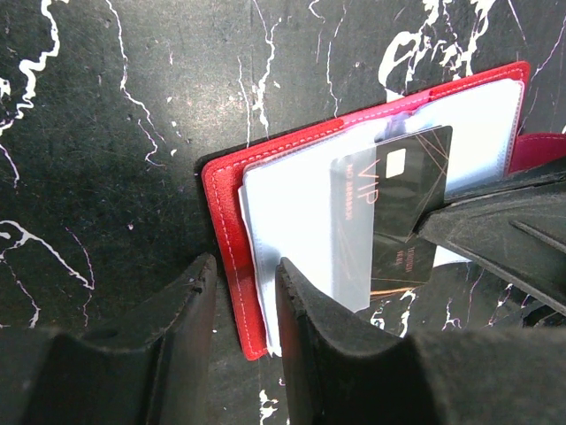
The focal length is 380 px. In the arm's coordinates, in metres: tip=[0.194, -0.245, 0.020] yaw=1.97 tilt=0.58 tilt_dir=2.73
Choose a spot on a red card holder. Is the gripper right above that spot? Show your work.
Red card holder: at (224, 168)
Where the gripper would land: (240, 257)
Gap right in the picture ≈ -0.006 m
Gap up in the picture ≈ 0.038 m
Picture right, in the arm's axes = (cos(yaw), sin(yaw)) = (cos(1.97), sin(1.97)) = (-0.389, 0.921)
Picture up, in the arm's axes = (-sin(yaw), cos(yaw)) = (-0.921, -0.389)
Move = gap right * picture right + gap up * picture up = -0.006 * (-0.389, 0.921) + 0.038 * (-0.921, -0.389) = (-0.033, -0.020) m
Goal = tip + move = (0.194, -0.245) + (-0.033, -0.020) = (0.161, -0.265) m
Distance to move = sqrt((-0.033)^2 + (-0.020)^2) = 0.039 m
Lined up (within 0.02 m)? 0.039 >= 0.02, so no
